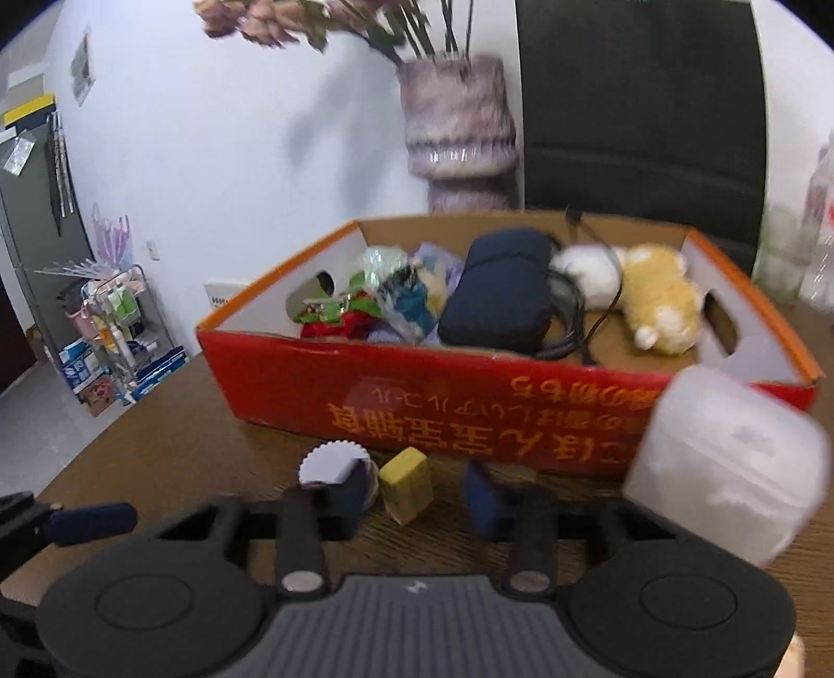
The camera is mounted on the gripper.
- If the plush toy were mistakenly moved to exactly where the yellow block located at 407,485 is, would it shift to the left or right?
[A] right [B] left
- B
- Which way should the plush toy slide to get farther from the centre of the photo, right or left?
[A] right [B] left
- A
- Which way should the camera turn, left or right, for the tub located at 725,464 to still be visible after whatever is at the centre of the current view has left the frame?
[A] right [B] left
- A
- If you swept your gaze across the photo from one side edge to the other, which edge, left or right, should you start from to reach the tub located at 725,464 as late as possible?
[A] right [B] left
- B
